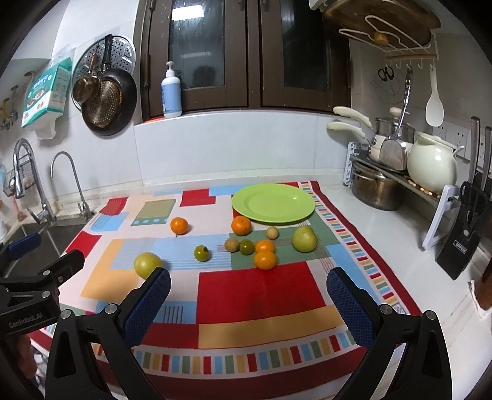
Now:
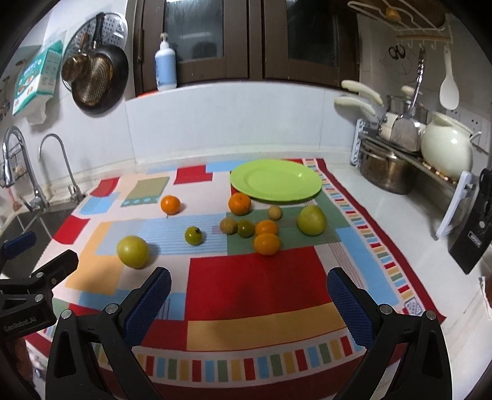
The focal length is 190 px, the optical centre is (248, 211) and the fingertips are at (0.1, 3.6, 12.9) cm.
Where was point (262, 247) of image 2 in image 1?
[261, 263]
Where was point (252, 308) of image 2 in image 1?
[253, 312]
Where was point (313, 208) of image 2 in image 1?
[305, 228]
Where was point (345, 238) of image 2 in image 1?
[335, 254]
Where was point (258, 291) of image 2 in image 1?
[258, 299]
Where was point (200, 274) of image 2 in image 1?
[208, 286]
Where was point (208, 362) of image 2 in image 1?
[217, 358]
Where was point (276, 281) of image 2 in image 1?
[273, 291]
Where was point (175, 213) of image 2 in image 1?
[183, 233]
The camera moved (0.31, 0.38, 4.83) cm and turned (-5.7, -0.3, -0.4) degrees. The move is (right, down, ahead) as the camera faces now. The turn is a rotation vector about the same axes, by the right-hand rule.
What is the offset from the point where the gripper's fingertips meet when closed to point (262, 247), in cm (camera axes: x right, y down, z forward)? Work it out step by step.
In image 1: (261, 263)
Lens distortion: small
Without the rotation = (261, 263) rotated by (5.7, 0.3, 0.4) degrees = (261, 243)
Parallax in y = 243 - 247 = -4 px, too small to triangulate
Depth by eye: about 25.9 cm
Right of the camera = (x - centre x) * depth / focal length = (262 - 248) * 25.9 / 190 = 1.9 cm
Down from the camera = (y - centre y) * depth / focal length = (247 - 211) * 25.9 / 190 = 4.9 cm
From the fingertips = (right, down, depth) - fingertips = (1.9, 4.9, 25.9) - (0.1, 3.6, 12.9) = (1.8, 1.3, 13.0) cm
Between the fingers? no
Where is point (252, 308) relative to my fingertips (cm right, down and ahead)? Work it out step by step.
In image 1: (253, 312)
Lens distortion: too large to triangulate
Depth by eye: about 20.2 cm
Right of the camera: about 0.4 cm
Down from the camera: about 11.3 cm
From the fingertips = (right, down, depth) - fingertips = (0.4, 11.3, 20.2) - (0.1, 3.6, 12.9) = (0.3, 7.7, 7.3) cm
Between the fingers? no
